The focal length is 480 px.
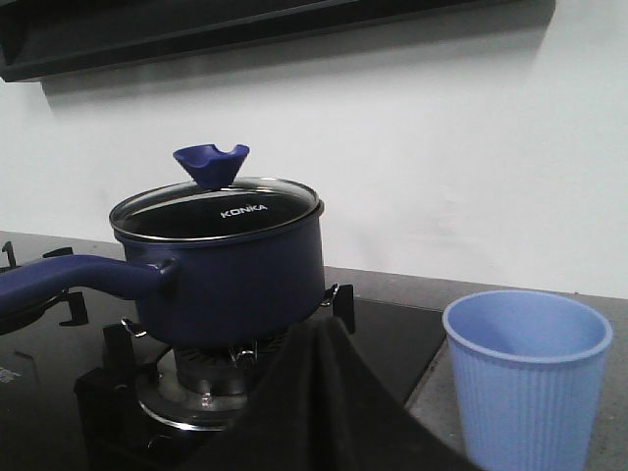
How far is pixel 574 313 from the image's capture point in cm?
27.0

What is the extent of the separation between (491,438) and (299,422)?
0.217m

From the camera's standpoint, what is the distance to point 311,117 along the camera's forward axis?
626mm

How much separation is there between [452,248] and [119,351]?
37.9 cm

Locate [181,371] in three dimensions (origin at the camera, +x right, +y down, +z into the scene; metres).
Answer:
(-0.112, 0.120, 0.397)

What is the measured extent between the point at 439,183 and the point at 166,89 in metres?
0.446

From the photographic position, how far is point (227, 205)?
367mm

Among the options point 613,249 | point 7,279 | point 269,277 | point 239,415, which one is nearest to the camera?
point 239,415

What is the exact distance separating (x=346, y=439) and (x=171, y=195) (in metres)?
0.365

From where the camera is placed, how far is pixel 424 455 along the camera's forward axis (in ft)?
0.204

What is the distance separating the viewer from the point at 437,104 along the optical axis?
1.773 ft

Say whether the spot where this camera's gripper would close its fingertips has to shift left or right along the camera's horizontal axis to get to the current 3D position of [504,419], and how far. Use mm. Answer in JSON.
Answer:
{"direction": "right", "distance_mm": 92}

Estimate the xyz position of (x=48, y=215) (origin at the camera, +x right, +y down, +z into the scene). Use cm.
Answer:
(-55.9, -2.1, 100.6)

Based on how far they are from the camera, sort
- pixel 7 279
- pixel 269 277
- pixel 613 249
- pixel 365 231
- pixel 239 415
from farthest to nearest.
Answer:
pixel 365 231, pixel 613 249, pixel 269 277, pixel 7 279, pixel 239 415

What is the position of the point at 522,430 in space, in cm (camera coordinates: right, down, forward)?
(10.0, 10.0, 23.8)

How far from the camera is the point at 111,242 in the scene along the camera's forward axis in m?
0.911

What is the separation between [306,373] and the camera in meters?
0.087

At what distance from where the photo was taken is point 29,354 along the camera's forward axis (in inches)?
19.87

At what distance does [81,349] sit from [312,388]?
0.497 metres

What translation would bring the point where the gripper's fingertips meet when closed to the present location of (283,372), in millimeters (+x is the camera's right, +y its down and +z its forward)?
(-7, -5, -30)

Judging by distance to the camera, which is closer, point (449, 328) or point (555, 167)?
point (449, 328)

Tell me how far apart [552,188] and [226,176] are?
338mm

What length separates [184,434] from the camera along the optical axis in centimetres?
35.0

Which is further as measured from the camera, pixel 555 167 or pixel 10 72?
pixel 10 72

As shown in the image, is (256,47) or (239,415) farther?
(256,47)

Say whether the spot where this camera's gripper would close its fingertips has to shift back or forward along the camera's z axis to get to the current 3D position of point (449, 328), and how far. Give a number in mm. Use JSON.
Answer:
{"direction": "forward", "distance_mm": 142}

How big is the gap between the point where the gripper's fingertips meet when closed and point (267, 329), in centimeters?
23.9
